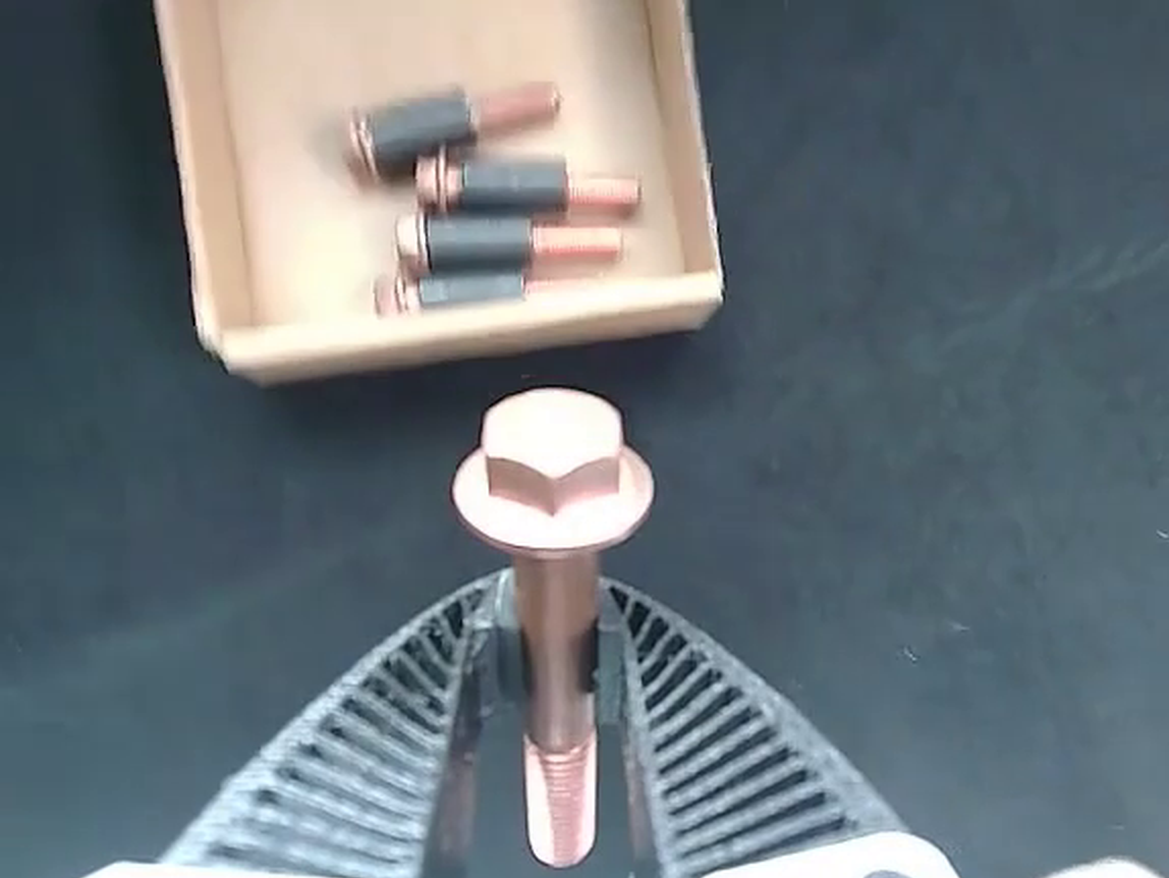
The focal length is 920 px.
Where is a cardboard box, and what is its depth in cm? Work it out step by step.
Pixel: (292, 243)
Opposite edges: (184, 194), (702, 130)
Size in the image = √((702 - 184)² + (194 - 130)²) = 522 px
Physical size ≈ 15.7 cm
Depth = focal length · physical size / size in the image = 920 · 15.7 / 522 = 27.7 cm
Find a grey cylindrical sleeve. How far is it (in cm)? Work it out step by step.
Pixel: (459, 243)
Opposite edges: (426, 243), (530, 243)
Size in the image = 530 - 426 = 104 px
Physical size ≈ 3.3 cm
Depth = focal length · physical size / size in the image = 920 · 3.3 / 104 = 29.2 cm
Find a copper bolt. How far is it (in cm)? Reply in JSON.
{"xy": [554, 489], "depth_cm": 10.2}
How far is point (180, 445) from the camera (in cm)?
28.7
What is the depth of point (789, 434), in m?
0.32
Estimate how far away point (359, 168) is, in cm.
30.3
